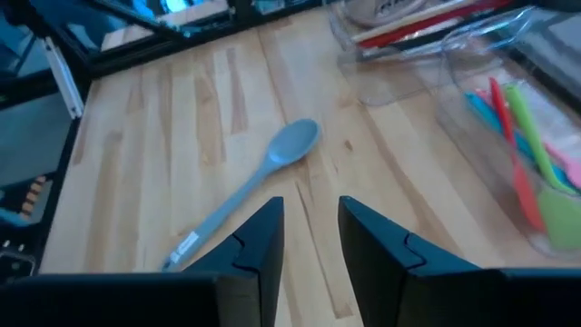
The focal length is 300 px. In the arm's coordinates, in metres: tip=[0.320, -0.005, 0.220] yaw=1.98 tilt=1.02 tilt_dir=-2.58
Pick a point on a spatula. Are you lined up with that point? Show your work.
Spatula: pixel (525, 192)
Spot straight below the gripper: (354, 316)
Offset right in the picture: about 0.190 m
Offset up in the picture: about 0.107 m
Picture right, in the arm's axes = (cos(yaw), sin(yaw)) = (cos(1.98), sin(1.98)) = (-0.398, 0.917)
Picture up, in the arm's axes = (-sin(yaw), cos(yaw)) = (-0.917, -0.398)
Move = offset right * picture right + offset up * picture up = 0.190 * (-0.398, 0.917) + 0.107 * (-0.917, -0.398) = (-0.174, 0.132) m
New position = tip + move = (0.320, -0.005) + (-0.174, 0.132) = (0.146, 0.127) m
Distance to move = sqrt((-0.174)^2 + 0.132^2) = 0.218 m
Lined up (within 0.02 m)? 0.218 >= 0.02, so no
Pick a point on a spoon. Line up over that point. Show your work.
Spoon: pixel (293, 142)
Spot straight below the gripper: (354, 316)
Offset right in the picture: about -0.056 m
Offset up in the picture: about 0.216 m
Picture right, in the arm's axes = (cos(yaw), sin(yaw)) = (cos(1.98), sin(1.98)) = (-0.398, 0.917)
Picture up, in the arm's axes = (-sin(yaw), cos(yaw)) = (-0.917, -0.398)
Move = offset right * picture right + offset up * picture up = -0.056 * (-0.398, 0.917) + 0.216 * (-0.917, -0.398) = (-0.176, -0.137) m
New position = tip + move = (0.320, -0.005) + (-0.176, -0.137) = (0.144, -0.142) m
Distance to move = sqrt((-0.176)^2 + (-0.137)^2) = 0.223 m
Lined up before moving (within 0.02 m)? 0.223 >= 0.02, so no
